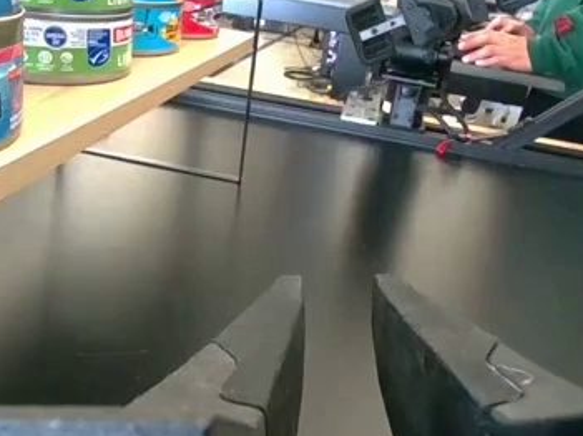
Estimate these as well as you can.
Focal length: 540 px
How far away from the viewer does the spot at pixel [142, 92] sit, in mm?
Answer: About 279 mm
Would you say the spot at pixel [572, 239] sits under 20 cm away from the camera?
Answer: No
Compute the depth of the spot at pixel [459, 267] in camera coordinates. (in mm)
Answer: About 479 mm
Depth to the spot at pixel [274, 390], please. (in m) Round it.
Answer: About 0.06 m
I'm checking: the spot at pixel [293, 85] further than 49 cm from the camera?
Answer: Yes
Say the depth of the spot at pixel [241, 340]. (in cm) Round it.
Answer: About 8 cm
